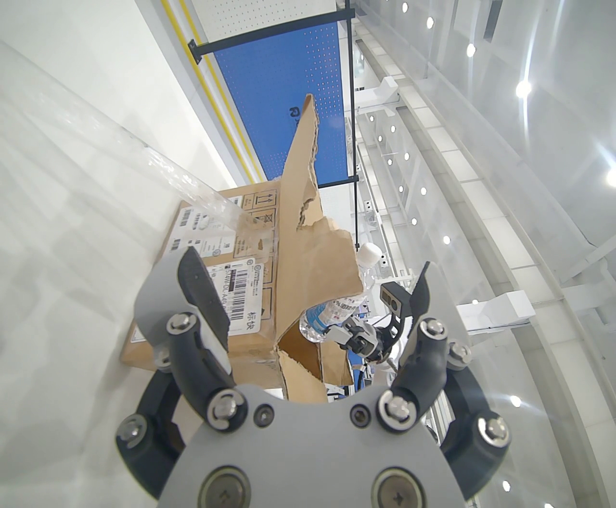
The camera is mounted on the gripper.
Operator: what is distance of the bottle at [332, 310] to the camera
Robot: Around 32.6 cm.
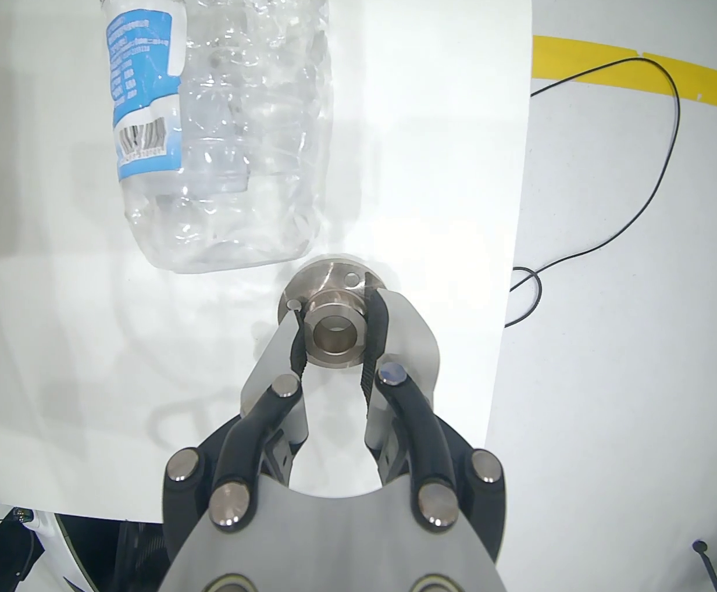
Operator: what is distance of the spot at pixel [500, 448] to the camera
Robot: Around 82.8 cm.
